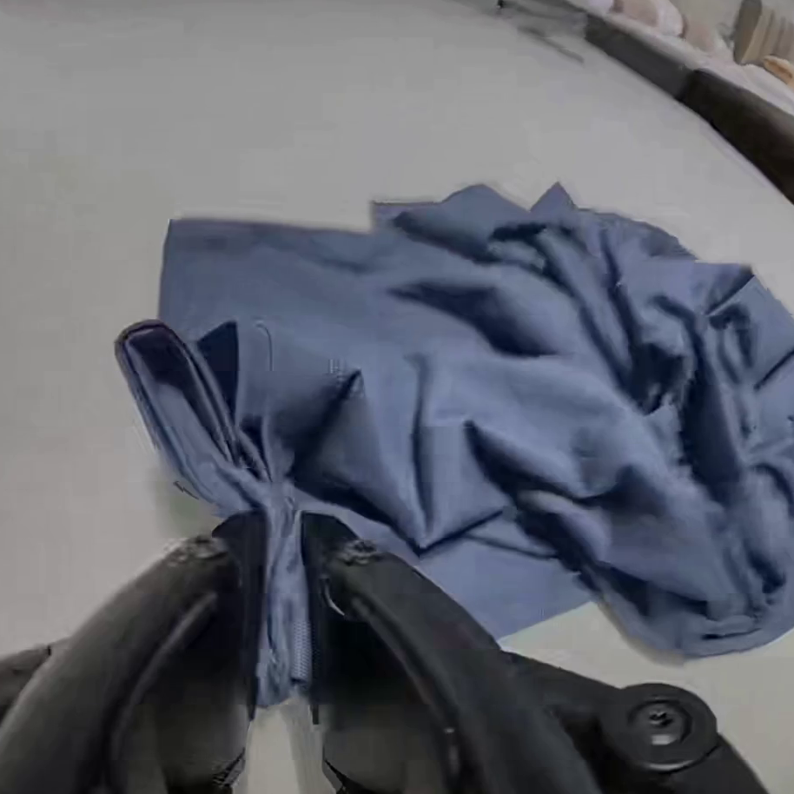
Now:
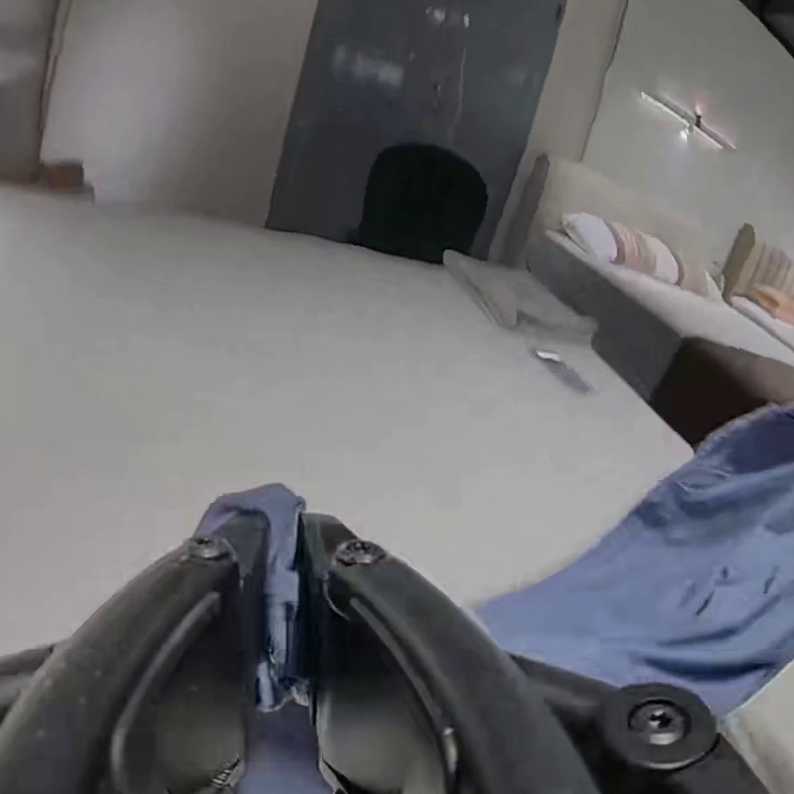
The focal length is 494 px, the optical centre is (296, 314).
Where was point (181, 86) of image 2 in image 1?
out of view
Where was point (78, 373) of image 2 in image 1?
[35, 58]
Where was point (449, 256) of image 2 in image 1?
out of view
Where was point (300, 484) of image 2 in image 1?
[265, 81]
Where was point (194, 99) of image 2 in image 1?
out of view
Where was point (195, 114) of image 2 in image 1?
out of view
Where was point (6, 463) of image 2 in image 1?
out of view
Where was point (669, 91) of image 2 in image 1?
out of view
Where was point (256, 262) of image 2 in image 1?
out of view
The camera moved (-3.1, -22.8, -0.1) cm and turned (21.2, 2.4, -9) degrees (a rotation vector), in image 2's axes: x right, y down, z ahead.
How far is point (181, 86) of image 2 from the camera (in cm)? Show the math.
In image 1: out of view, so can't triangulate
Depth: about 240.9 cm
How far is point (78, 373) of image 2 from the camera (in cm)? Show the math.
In image 1: (35, 58)
Lens distortion: too large to triangulate
Depth: about 55.5 cm
